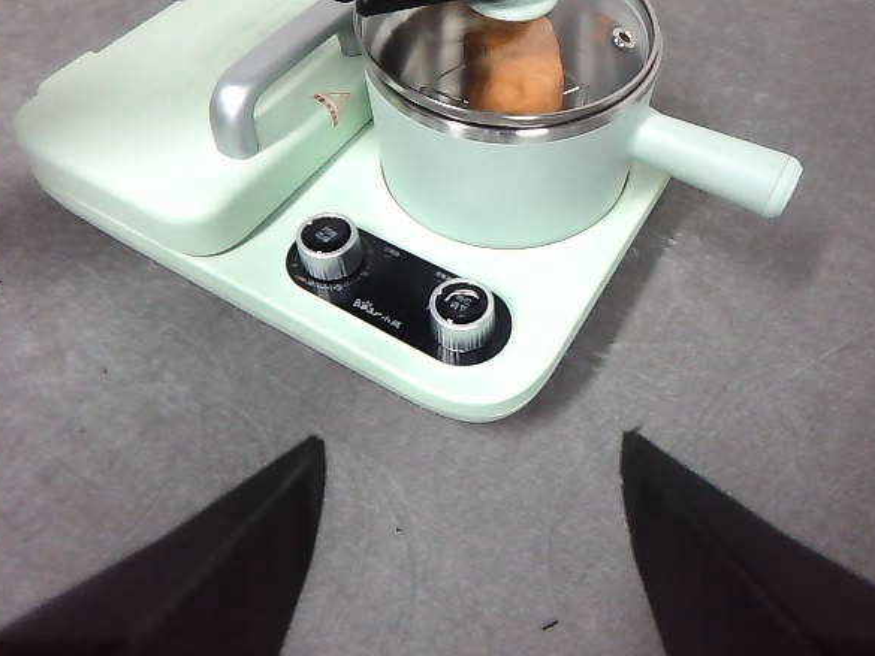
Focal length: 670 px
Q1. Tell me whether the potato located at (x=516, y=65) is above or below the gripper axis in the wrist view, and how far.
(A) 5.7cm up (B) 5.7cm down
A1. A

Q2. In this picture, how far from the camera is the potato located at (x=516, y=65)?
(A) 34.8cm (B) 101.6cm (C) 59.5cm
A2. A

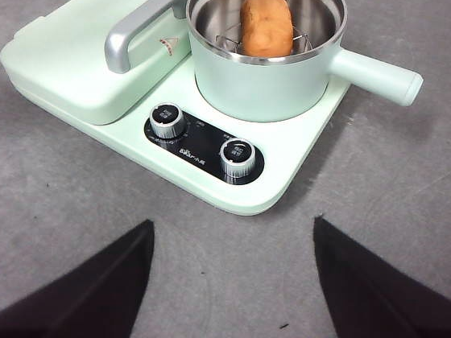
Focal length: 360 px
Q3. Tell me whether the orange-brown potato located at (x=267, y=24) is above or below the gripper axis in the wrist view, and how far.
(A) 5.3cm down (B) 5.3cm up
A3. B

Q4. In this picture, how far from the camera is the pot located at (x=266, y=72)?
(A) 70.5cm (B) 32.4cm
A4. B

